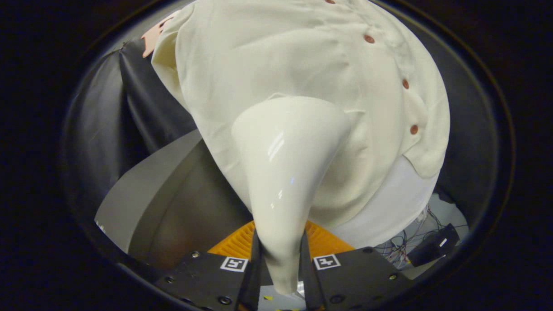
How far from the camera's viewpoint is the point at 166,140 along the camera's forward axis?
0.510m

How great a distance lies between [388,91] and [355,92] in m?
0.050

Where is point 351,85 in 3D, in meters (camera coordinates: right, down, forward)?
(0.083, -0.091, 0.133)

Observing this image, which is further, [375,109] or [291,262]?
[375,109]

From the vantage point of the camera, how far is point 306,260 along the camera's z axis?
6.5 cm

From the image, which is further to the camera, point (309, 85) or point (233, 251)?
point (309, 85)

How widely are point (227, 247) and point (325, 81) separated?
0.196 metres

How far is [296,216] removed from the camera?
99 millimetres

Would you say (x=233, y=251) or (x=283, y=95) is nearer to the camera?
(x=233, y=251)

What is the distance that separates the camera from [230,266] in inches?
2.11

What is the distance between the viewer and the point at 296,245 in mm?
95

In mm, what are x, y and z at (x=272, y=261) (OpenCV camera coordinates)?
(-5, 101, 92)

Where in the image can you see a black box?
[434, 247]

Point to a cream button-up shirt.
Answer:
[279, 59]

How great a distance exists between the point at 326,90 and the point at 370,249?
0.550 ft

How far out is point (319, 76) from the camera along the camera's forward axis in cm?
13.3

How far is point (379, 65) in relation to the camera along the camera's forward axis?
112mm

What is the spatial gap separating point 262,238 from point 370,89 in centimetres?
20.9

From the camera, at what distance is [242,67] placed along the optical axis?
0.134 meters

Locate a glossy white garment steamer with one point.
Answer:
(288, 163)
